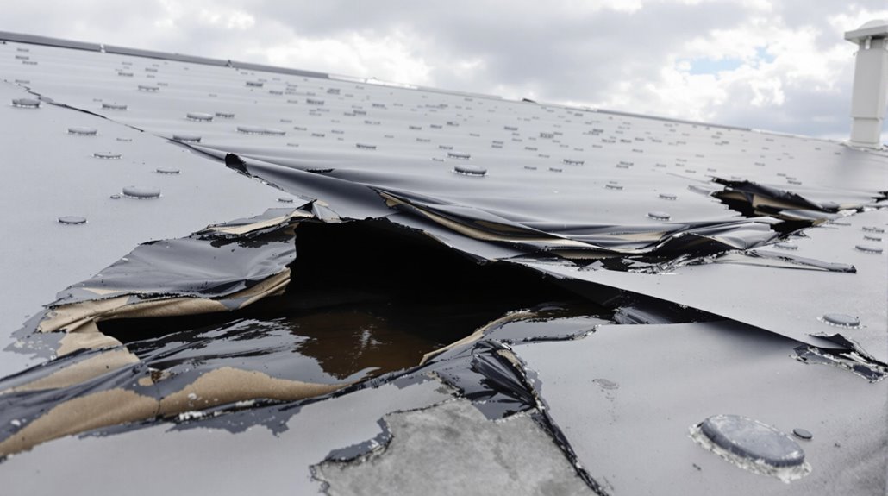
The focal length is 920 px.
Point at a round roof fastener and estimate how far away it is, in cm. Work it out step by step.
Position in the image: (752, 440)
Edges: (703, 422), (803, 458)
Size in the image = √((803 - 703)² + (458 - 422)²) = 106 px
Actual size ≈ 7.8 cm
Distance from the camera = focal length × actual size / size in the image = 920 × 7.8 / 106 = 67.7 cm
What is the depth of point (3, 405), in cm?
61.7
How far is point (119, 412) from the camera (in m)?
0.644
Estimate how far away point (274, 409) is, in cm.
68.2
